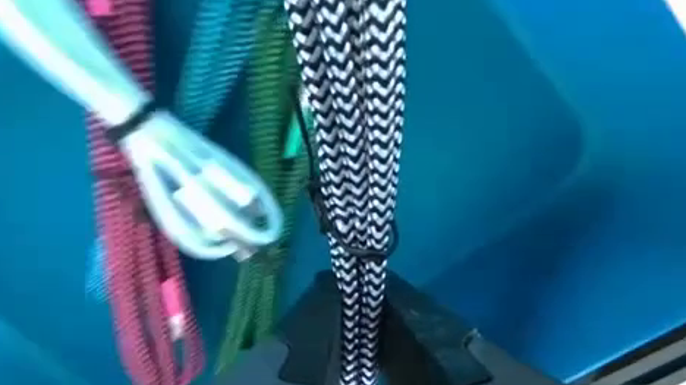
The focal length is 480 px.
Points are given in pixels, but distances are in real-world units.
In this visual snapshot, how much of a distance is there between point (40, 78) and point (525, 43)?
0.163m

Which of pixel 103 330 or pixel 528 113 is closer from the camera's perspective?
pixel 528 113

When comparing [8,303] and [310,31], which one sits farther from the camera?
[8,303]

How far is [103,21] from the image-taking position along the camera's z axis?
0.418ft

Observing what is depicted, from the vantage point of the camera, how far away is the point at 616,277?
13.4 centimetres

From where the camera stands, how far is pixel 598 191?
0.538 ft

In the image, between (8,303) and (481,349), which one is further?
(8,303)

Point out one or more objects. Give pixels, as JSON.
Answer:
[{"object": "maroon cable", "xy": [137, 293]}, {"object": "grey black-and-white braided USB-C cable", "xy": [346, 103]}, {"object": "dark green cable", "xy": [261, 258]}, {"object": "teal cable", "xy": [217, 60]}, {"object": "pale silver-blue cable", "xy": [181, 192]}]

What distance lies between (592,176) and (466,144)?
4.4 centimetres

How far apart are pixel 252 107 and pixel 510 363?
0.352 ft

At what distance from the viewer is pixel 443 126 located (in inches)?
6.41

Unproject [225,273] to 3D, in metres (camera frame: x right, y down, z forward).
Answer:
(-0.047, 0.032, 0.184)

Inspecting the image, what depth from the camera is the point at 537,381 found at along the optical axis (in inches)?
2.42

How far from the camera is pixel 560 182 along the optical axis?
0.553 ft

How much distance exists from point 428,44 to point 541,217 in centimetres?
7.4

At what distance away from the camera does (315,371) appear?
0.200 ft

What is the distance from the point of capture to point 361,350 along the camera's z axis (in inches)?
3.67

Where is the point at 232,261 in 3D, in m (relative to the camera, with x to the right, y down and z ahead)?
(-0.043, 0.027, 0.182)
